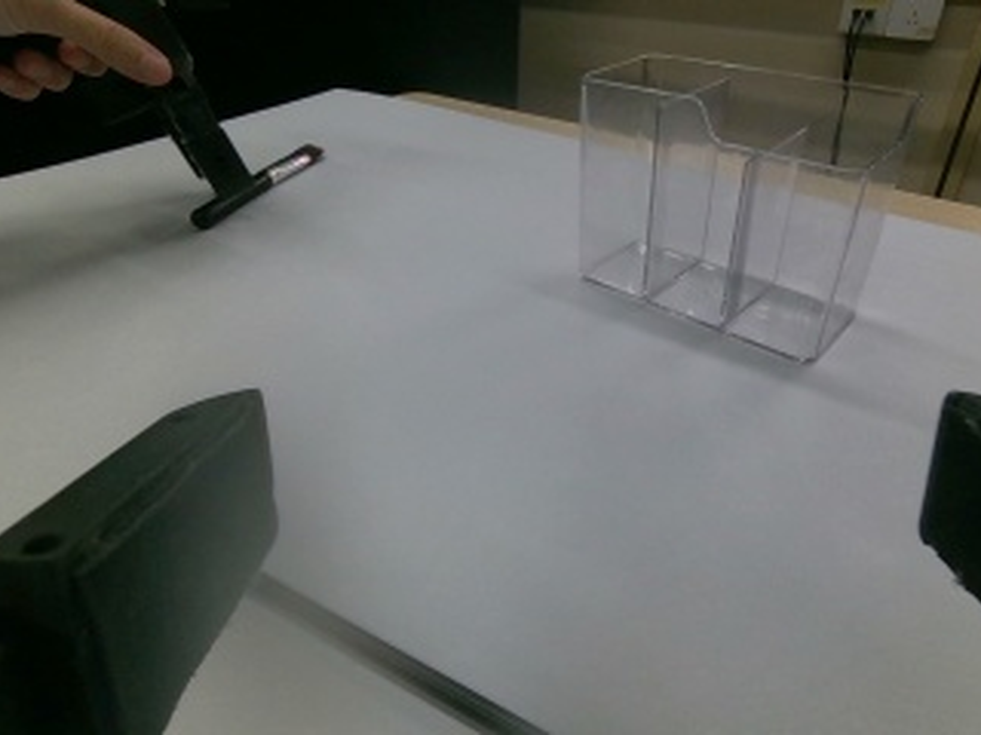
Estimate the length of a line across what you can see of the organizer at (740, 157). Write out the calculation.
True span ≈ 11.6 cm
Edges: (715, 325), (754, 68)
Span in pixels = sqrt((754 - 715)^2 + (325 - 68)^2) = 260 px
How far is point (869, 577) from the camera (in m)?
0.198
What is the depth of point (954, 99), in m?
1.271
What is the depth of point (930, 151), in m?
1.340
